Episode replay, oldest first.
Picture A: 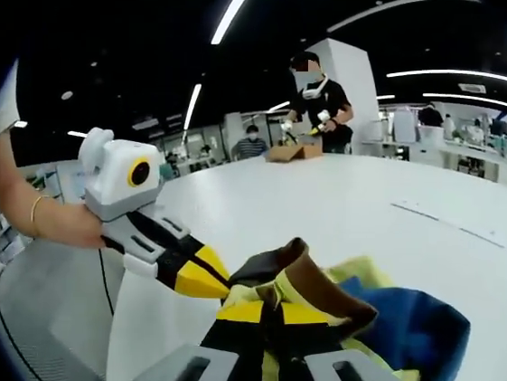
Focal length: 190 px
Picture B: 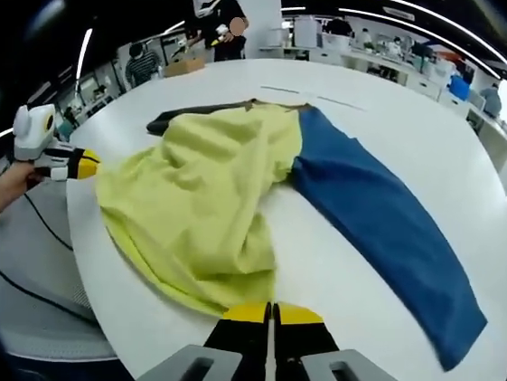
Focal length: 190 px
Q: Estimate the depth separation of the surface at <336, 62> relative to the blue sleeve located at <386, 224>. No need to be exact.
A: About 156 centimeters
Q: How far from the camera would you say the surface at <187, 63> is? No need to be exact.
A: About 97 centimeters
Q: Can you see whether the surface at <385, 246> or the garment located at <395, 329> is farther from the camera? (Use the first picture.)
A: The surface at <385, 246>
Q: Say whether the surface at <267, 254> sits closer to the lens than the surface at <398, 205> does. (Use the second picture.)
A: Yes
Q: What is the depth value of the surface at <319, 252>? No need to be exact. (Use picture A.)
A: About 25 centimeters
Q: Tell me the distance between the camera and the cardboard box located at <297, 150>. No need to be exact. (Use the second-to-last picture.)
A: About 114 centimeters
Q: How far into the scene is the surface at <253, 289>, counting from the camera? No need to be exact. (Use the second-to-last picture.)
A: About 12 centimeters
